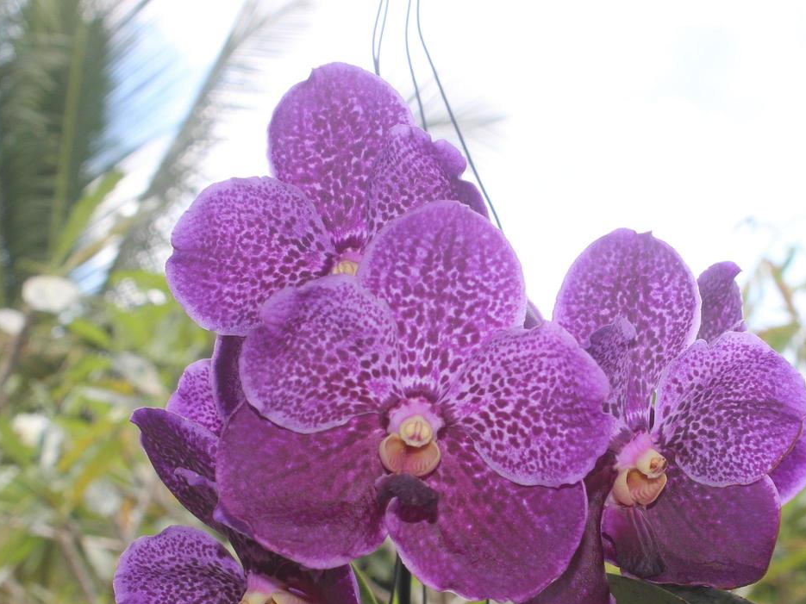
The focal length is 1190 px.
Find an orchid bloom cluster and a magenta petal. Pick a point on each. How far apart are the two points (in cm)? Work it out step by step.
Orchid bloom cluster: pixel (434, 414), depth ≈ 29.9 cm
Magenta petal: pixel (489, 529), depth ≈ 29.8 cm
Gap across the image ≈ 3.2 cm
Depth gap = 29.9 - 29.8 = 0.1 cm
Total distance = √(gap across the image² + depth gap²) = √(3.2² + 0.1²) = 3.2 cm
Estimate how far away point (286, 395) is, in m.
0.29
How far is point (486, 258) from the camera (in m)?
0.29
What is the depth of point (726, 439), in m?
0.31
